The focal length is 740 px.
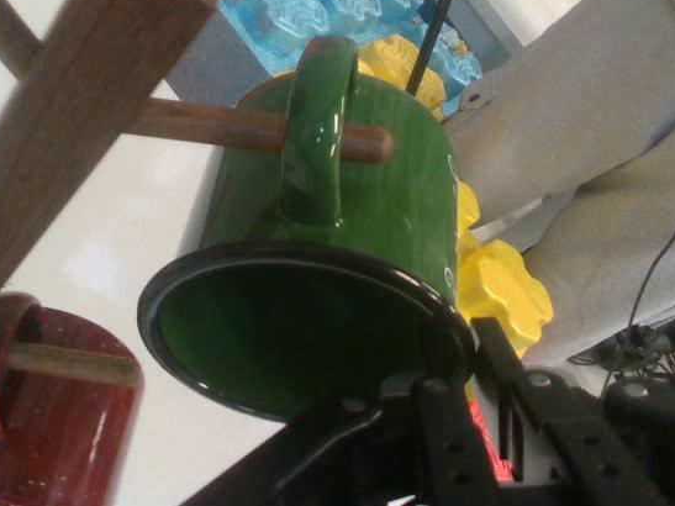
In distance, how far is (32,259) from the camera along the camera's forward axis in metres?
0.43

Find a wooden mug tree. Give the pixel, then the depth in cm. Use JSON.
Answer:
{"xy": [66, 114], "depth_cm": 15.6}

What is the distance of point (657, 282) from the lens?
927 mm

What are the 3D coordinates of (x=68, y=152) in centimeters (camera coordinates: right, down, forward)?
(-5.9, -2.2, 16.5)

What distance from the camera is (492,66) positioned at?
1225mm

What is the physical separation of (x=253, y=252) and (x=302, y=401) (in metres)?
0.08

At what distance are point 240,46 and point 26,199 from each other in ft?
2.30

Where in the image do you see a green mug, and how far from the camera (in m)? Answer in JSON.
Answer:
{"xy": [338, 207], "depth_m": 0.160}

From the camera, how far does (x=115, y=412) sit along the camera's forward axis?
29.7 centimetres

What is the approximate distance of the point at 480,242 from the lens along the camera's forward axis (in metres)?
1.03

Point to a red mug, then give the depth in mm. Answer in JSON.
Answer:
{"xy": [36, 428], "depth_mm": 262}

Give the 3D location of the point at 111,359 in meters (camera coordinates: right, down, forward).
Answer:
(-0.074, 0.035, 0.247)

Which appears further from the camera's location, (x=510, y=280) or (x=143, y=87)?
(x=510, y=280)

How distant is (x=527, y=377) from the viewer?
144 millimetres

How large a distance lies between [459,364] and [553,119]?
2.636 ft

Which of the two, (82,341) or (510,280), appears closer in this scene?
(82,341)

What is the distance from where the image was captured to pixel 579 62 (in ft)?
2.89

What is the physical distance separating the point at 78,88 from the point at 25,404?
0.16 metres

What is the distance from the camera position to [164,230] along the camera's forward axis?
1.662 feet

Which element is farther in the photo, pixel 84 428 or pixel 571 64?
pixel 571 64
